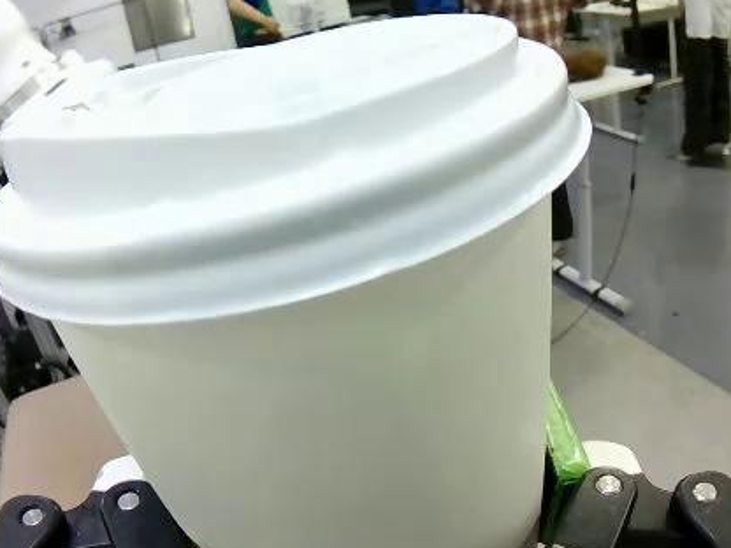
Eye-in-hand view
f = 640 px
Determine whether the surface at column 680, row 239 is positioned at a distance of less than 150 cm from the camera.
no
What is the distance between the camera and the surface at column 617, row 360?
~205.1 cm
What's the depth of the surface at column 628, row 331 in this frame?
~219.2 cm
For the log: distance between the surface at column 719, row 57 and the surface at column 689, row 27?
~24.4 cm
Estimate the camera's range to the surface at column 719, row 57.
~315.8 cm
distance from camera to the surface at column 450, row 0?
~421.7 cm
